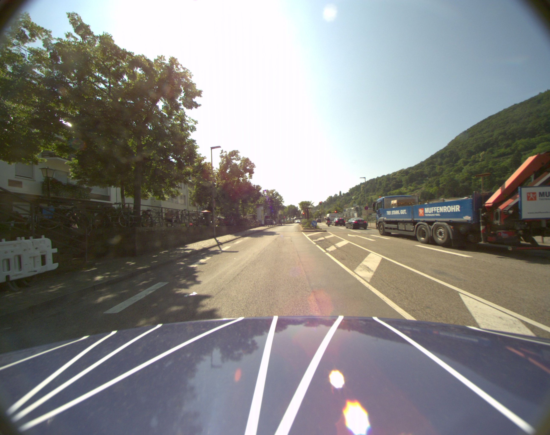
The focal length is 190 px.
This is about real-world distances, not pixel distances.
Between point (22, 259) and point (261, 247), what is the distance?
27.2 ft

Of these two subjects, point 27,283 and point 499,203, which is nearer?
point 27,283

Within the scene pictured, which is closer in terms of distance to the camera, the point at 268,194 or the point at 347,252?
the point at 347,252

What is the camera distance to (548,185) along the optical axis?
5867 millimetres

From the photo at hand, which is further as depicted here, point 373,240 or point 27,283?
point 373,240

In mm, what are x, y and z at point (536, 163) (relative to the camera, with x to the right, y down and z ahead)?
(8467, -1805, 6269)

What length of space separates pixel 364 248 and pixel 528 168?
19.8ft

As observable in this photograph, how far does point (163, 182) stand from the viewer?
10.7m

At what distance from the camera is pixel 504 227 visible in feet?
20.1

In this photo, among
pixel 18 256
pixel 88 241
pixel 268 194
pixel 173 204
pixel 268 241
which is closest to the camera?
pixel 18 256

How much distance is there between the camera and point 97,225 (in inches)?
330

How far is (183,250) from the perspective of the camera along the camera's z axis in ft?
32.4

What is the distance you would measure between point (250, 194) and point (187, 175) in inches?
425

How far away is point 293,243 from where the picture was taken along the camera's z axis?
12514 mm

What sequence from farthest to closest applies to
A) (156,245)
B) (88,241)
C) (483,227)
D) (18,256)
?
1. (156,245)
2. (88,241)
3. (483,227)
4. (18,256)

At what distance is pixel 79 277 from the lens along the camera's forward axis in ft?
18.0

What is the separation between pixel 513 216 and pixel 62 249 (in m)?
14.9

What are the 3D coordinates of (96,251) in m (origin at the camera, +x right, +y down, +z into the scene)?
(-7.29, 1.30, 7.83)

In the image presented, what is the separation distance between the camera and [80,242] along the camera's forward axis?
7302 millimetres

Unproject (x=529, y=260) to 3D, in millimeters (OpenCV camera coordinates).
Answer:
(8780, 1407, 6686)

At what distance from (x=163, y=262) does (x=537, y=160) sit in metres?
13.3

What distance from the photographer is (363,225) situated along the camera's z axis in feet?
75.9

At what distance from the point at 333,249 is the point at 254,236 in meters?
9.06
